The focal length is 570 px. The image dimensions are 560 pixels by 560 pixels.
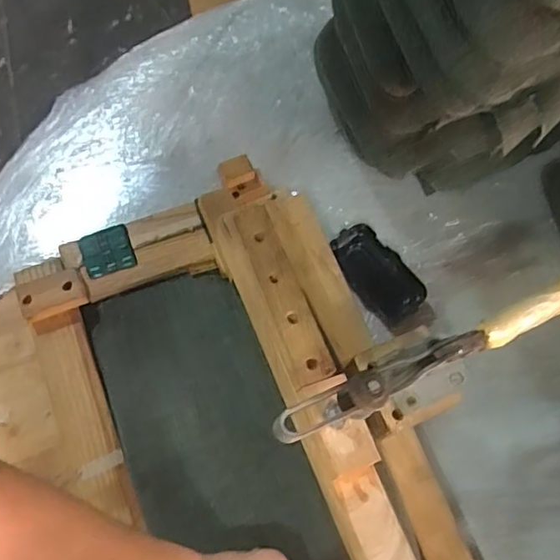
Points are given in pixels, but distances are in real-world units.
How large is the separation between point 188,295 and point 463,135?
29.1 cm

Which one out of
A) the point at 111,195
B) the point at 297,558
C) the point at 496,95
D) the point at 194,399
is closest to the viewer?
the point at 496,95

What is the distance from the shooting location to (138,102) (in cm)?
68.4

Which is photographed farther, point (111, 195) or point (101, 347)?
point (111, 195)

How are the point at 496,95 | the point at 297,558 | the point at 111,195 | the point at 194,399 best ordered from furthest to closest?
the point at 111,195 → the point at 194,399 → the point at 297,558 → the point at 496,95

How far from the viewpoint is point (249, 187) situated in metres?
0.575

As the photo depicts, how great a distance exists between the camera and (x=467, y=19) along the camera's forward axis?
0.353 m

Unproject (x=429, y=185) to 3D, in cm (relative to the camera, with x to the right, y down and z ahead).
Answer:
(15.5, -9.8, 59.9)

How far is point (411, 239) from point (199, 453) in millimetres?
322

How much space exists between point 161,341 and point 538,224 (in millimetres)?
430

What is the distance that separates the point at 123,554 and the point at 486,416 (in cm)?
36.8

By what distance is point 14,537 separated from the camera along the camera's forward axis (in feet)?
1.029

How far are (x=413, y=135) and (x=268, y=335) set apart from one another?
24.7 cm

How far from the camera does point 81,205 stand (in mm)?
652

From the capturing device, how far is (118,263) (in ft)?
1.807

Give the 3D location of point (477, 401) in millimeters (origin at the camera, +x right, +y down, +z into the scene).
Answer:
(196, 121, 567)

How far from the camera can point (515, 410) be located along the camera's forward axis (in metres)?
0.569

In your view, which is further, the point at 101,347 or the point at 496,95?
the point at 101,347

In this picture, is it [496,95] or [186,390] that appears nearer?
[496,95]

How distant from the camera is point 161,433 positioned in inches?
19.43

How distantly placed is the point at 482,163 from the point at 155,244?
0.325m

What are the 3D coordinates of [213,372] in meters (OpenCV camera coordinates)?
(-0.060, 0.083, 0.510)

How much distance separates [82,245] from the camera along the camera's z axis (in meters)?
0.557
